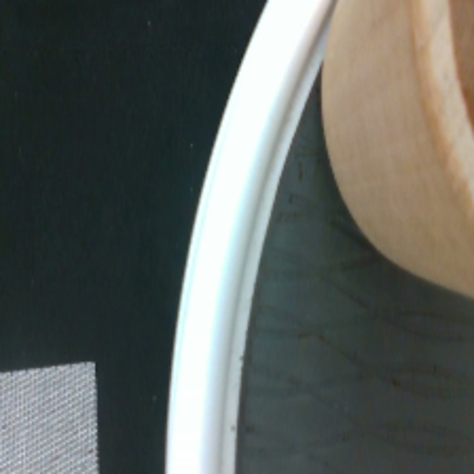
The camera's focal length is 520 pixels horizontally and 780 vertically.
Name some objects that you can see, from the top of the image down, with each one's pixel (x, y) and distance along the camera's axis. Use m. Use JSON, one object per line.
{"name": "wooden bowl", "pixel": [398, 75], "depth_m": 0.071}
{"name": "gray woven fabric", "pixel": [47, 417], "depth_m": 0.309}

